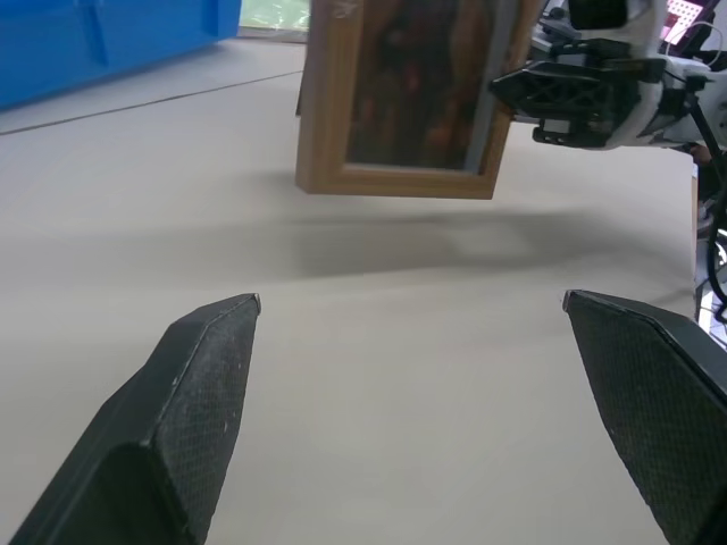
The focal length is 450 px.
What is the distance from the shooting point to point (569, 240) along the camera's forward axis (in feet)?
1.01

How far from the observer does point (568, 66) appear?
0.23 m

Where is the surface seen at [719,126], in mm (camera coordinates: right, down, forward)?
(217, -90, 269)

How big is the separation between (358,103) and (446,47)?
5.2 centimetres

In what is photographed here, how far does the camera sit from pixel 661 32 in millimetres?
235

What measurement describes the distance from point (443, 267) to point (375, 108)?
9.4cm

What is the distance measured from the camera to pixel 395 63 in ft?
0.70

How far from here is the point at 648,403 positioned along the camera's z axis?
0.235ft

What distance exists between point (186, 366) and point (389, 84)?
189 millimetres

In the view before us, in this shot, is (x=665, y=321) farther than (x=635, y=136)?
No

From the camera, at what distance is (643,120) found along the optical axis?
24.2 cm

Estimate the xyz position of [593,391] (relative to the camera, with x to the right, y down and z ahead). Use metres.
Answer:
(0.047, 0.024, 0.090)

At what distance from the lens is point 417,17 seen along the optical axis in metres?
0.21

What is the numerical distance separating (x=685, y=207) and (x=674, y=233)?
2.72 inches

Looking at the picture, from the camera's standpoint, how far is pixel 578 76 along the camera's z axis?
0.23m

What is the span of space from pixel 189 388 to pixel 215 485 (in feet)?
0.06

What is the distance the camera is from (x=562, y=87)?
23.1 cm

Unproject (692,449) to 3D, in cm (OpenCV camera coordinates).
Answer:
(4.7, 2.5, 6.3)

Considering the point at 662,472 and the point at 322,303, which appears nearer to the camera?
the point at 662,472

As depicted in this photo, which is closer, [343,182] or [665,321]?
[665,321]

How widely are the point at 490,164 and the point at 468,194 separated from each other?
0.067ft
